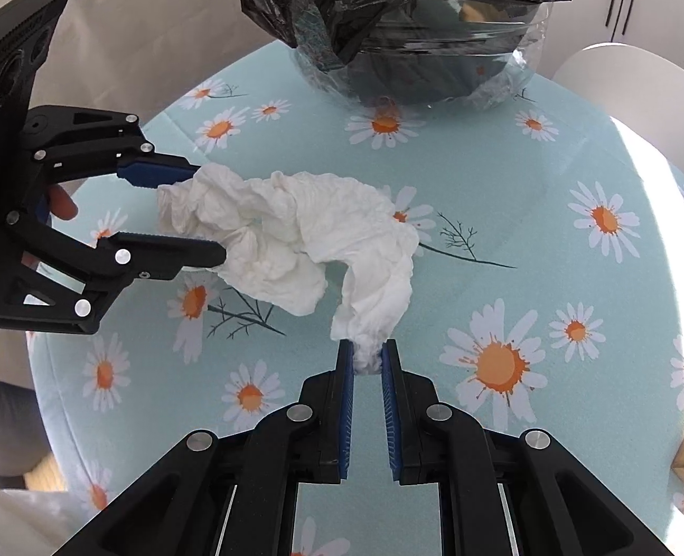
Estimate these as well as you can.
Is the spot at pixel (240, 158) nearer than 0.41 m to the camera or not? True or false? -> true
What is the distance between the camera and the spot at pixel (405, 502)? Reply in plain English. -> The photo places the spot at pixel (405, 502) at a depth of 0.129 m.
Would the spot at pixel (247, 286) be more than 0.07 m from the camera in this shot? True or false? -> true
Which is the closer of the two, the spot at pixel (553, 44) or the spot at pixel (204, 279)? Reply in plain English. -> Of the two, the spot at pixel (553, 44) and the spot at pixel (204, 279), the one nearest the camera is the spot at pixel (204, 279).
